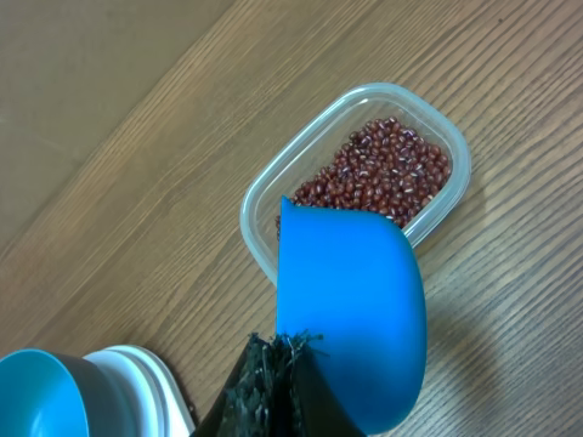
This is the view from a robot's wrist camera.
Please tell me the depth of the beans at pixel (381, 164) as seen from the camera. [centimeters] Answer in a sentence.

It's 29.8 cm away.

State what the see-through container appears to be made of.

It appears to be made of clear plastic.

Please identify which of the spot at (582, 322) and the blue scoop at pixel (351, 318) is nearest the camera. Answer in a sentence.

The blue scoop at pixel (351, 318) sits closer.

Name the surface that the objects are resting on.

A brown wood-grain tabletop

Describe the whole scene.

A clear container holding small, shiny reddish-brown beans sits on a wood-grain surface. A flat, bright blue tool extends from the bottom edge and overlaps part of the container. In the lower left corner is a round vessel with a blue interior, next to some white rounded items.

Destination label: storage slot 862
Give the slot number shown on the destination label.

Slot 862

